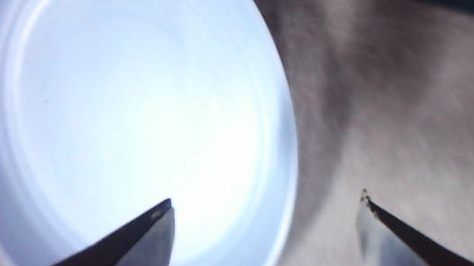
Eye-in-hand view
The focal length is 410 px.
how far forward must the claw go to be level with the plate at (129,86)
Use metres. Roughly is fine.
Roughly 0.09 m
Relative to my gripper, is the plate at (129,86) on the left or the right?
Left
